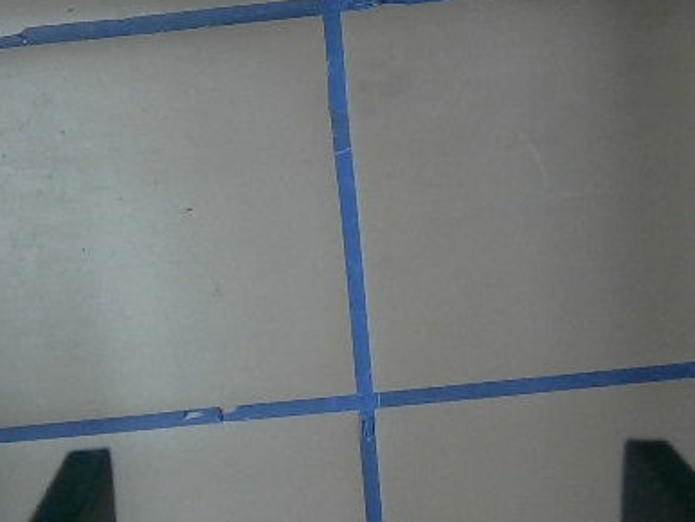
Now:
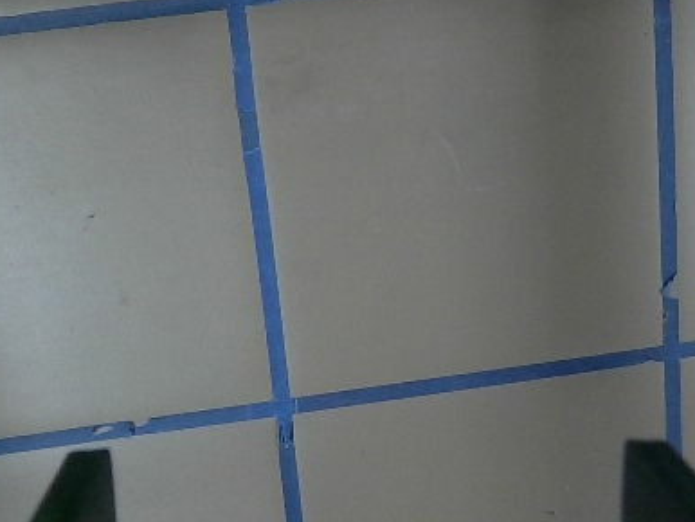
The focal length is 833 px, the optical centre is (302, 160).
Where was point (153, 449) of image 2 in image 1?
[240, 435]
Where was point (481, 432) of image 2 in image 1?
[561, 436]
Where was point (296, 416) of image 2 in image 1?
[378, 411]
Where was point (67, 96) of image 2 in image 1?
[170, 95]
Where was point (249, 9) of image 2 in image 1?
[344, 15]
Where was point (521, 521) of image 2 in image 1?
out of view
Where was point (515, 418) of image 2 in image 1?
[596, 423]
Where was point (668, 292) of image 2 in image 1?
out of view
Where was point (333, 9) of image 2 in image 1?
[425, 16]
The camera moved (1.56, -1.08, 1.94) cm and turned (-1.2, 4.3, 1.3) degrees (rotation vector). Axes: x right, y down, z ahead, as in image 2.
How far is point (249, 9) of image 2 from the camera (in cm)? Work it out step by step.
Match in image 1: (344, 15)
Lens distortion: small
Without the rotation = (344, 15) rotated by (1.2, -4.3, -1.3) degrees = (278, -3)
Disparity in x = 278 - 249 = 29 px
Pixels from centre = 278 - 302 = -24 px
Depth = (focal length · move right - pixels from centre · move ahead) / disparity = (833 · 1.56 - (-24) · 1.94) / 29 = (1299.48 - (-46.56)) / 29 = 1346.04 / 29 = 46.4 cm
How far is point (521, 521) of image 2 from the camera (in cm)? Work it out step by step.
Match in image 1: out of view, so can't triangulate
Depth by eye ≈ 52.4 cm
